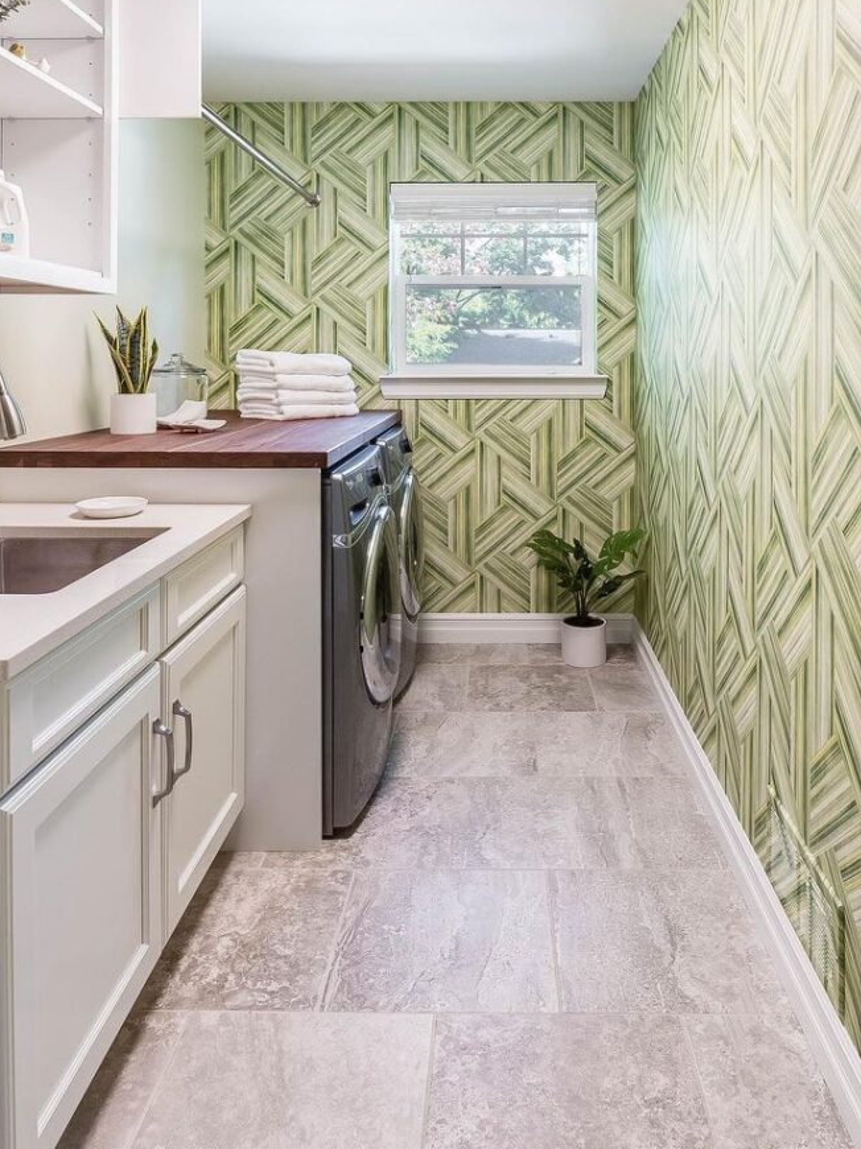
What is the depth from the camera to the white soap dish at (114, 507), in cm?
204.5
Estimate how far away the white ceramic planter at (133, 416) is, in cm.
283.8
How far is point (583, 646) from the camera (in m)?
3.83
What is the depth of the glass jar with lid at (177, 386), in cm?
336.9
